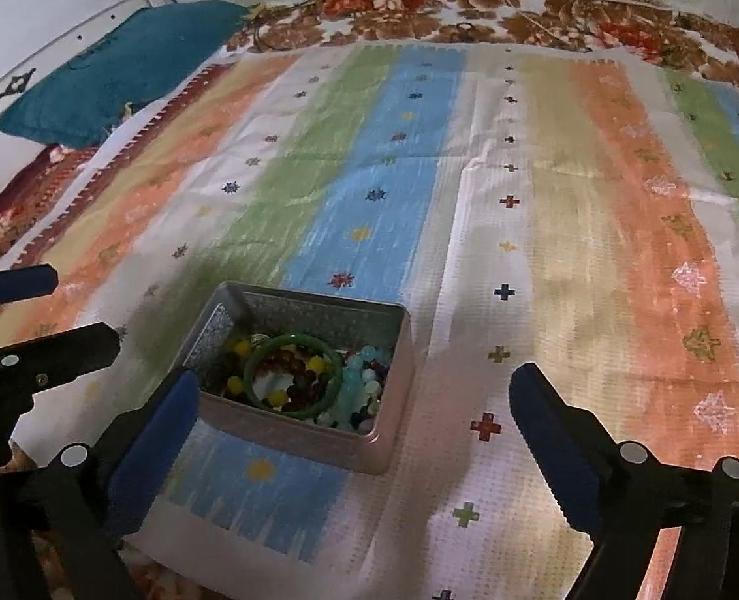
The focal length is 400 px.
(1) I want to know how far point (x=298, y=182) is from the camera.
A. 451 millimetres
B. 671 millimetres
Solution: A.
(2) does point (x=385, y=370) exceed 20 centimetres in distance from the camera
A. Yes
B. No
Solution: A.
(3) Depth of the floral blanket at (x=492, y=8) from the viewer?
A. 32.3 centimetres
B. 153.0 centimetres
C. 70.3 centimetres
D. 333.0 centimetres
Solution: C.
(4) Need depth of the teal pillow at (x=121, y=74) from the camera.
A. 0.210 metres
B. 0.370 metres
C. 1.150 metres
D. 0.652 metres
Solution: D.
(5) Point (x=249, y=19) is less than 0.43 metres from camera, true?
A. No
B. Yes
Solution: A.
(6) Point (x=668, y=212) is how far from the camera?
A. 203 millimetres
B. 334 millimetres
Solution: B.
